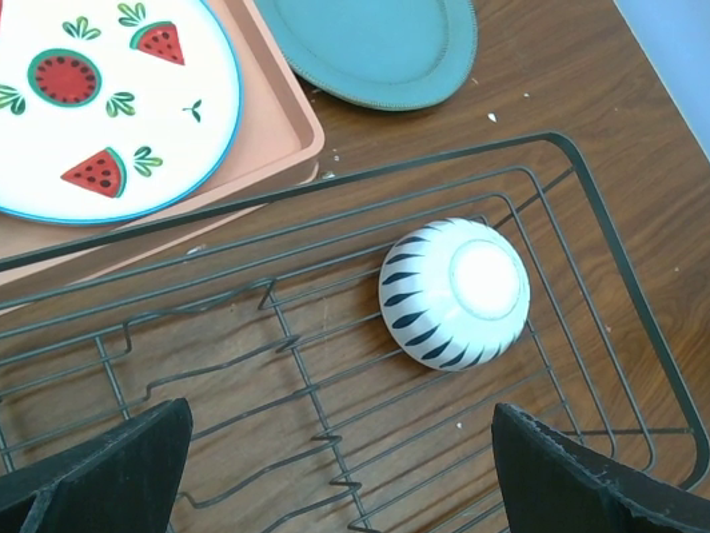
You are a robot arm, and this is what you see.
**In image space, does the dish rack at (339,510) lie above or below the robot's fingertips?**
below

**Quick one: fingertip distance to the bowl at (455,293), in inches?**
8

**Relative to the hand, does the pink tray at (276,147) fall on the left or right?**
left

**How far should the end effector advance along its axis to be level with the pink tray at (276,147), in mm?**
267

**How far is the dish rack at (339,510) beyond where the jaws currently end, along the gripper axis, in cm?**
6

